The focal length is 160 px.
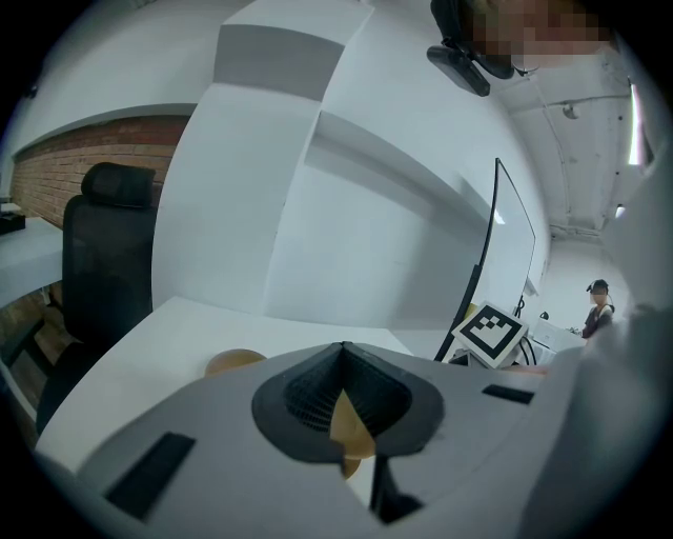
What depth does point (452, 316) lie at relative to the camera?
1045mm

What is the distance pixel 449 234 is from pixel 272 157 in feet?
3.302

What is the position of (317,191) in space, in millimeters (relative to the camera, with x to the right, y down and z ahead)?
(-85, -307, 612)

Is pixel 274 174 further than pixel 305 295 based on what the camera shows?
No

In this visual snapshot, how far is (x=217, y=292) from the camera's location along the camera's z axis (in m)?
0.410

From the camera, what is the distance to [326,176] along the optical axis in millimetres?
609

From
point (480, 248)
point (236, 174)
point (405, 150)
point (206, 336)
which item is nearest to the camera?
point (206, 336)

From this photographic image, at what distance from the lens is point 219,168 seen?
348 mm

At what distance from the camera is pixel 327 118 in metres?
0.443

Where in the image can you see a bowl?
[233,361]

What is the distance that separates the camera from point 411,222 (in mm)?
766

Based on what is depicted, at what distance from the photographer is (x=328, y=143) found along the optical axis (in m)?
0.579

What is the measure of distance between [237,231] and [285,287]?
0.328 meters

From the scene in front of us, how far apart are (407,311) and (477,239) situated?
2.633 feet

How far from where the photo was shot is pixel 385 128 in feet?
1.562

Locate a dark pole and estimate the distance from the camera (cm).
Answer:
(486, 252), 52.3 cm

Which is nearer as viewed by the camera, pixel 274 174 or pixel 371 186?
pixel 274 174

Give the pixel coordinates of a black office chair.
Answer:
(104, 263)

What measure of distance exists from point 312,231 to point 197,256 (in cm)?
42.3

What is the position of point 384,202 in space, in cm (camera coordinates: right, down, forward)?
(21.8, -29.8, 70.2)
